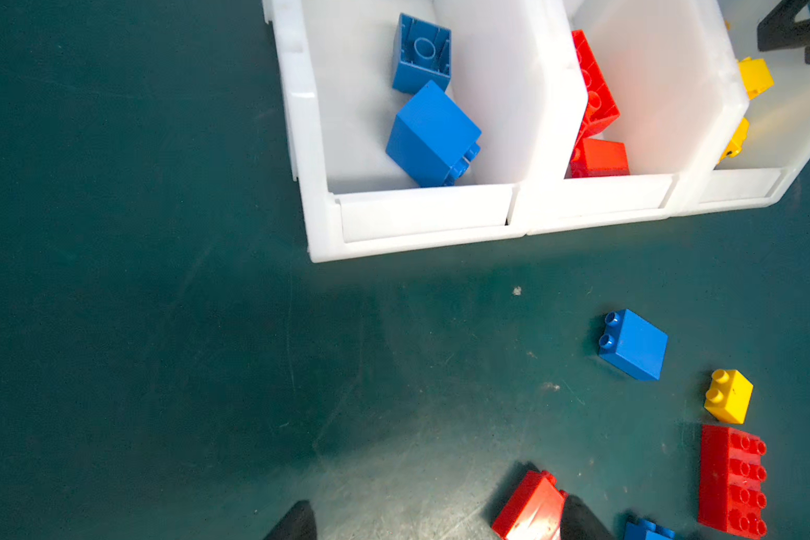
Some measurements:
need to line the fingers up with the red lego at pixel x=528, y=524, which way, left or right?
Right
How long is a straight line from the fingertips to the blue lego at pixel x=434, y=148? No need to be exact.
Approximately 154 millimetres
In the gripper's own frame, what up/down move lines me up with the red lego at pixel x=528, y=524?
Down: 99 millimetres
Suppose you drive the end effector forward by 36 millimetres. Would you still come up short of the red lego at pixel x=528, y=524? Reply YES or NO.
YES
